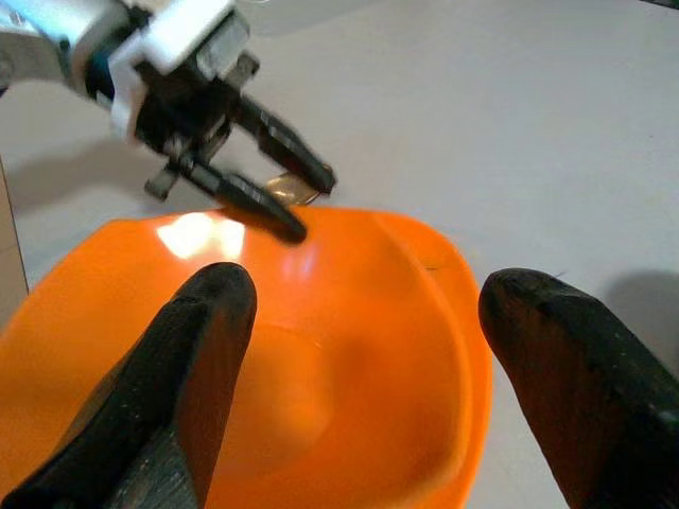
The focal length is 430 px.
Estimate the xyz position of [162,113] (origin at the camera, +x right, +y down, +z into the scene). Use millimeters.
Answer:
(-94, -73, 227)

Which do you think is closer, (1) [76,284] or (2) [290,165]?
(1) [76,284]

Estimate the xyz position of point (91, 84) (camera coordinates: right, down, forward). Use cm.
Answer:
(-13.3, -9.0, 23.0)

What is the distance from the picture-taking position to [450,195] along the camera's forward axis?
1.058 feet

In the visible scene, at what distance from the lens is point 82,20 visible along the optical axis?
211 mm

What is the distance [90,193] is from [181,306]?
1.122ft

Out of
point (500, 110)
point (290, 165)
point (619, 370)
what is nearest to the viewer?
point (619, 370)

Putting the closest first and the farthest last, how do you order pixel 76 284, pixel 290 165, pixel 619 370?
pixel 619 370 < pixel 76 284 < pixel 290 165

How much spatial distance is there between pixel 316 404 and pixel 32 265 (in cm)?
24.0

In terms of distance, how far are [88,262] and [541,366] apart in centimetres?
22.9

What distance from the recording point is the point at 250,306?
0.10 meters

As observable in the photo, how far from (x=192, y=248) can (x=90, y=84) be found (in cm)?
10.3

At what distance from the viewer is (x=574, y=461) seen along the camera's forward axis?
0.07 m

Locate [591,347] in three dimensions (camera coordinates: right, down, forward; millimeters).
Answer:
(38, 15, 65)

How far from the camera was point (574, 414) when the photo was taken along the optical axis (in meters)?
0.07

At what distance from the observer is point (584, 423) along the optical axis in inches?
2.59

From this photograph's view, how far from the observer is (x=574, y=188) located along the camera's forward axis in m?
0.32

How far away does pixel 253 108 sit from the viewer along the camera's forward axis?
273 mm

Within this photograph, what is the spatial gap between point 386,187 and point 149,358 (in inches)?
11.05

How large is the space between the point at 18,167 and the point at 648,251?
1.685 ft

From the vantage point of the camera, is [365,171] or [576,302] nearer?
[576,302]

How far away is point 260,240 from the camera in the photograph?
25.7 cm
